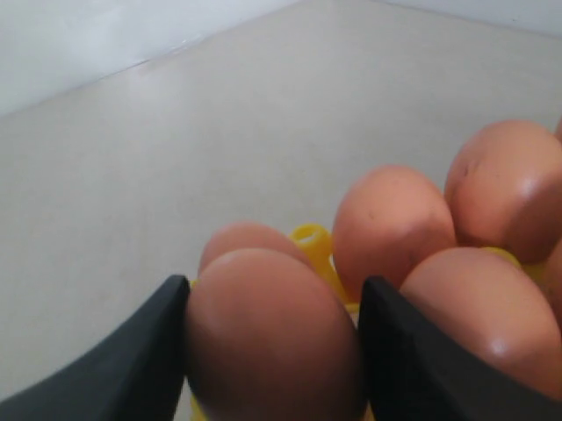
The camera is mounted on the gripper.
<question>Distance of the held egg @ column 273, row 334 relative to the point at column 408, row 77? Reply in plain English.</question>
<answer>They're about 13.4 inches apart.</answer>
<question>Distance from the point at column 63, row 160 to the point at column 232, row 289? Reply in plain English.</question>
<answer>My estimate is 16.3 inches.</answer>
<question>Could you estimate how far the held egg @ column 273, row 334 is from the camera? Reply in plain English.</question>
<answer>It's about 3.5 inches away.</answer>
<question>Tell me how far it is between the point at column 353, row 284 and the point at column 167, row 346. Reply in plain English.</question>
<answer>Looks like 3.3 inches.</answer>
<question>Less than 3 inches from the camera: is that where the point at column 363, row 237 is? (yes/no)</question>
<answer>No</answer>
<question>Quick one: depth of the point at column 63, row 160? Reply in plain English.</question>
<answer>About 17.6 inches from the camera.</answer>
